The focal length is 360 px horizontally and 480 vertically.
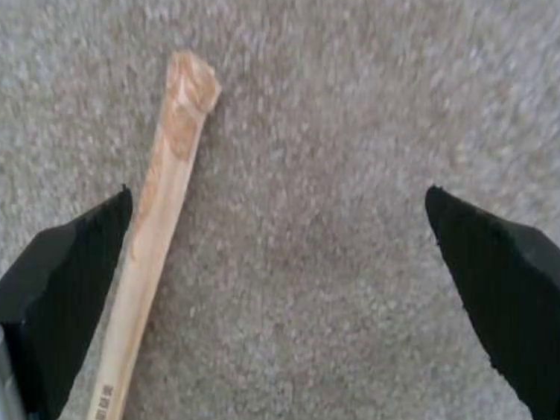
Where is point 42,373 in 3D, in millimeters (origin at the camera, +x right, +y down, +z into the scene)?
(-49, 26, 72)

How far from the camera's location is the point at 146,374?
0.159 metres

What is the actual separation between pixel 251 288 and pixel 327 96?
0.068m

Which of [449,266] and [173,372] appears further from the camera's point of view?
[173,372]

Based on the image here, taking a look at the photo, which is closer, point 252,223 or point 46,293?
point 46,293

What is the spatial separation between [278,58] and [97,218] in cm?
8.7

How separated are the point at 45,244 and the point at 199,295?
0.253 ft

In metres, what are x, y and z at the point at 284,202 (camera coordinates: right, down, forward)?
(0.001, -0.002, 0.151)

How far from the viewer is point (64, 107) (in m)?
0.156

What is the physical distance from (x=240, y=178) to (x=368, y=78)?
0.196 ft

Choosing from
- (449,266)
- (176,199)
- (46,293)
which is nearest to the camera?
(46,293)

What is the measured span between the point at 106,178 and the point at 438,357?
15.2 cm

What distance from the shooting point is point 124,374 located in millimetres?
145

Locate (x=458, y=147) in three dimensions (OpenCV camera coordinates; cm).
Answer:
(6.9, -1.9, 14.6)

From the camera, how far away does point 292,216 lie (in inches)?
5.96

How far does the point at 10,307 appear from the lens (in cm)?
6.9

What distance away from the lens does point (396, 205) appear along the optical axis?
149 millimetres

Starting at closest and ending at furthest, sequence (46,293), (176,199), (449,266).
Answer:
1. (46,293)
2. (449,266)
3. (176,199)

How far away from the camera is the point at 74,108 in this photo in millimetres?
156

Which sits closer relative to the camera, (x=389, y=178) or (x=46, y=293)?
(x=46, y=293)

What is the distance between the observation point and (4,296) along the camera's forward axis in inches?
2.81

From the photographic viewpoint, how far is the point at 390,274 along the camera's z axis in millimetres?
150

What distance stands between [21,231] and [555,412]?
19.8 cm
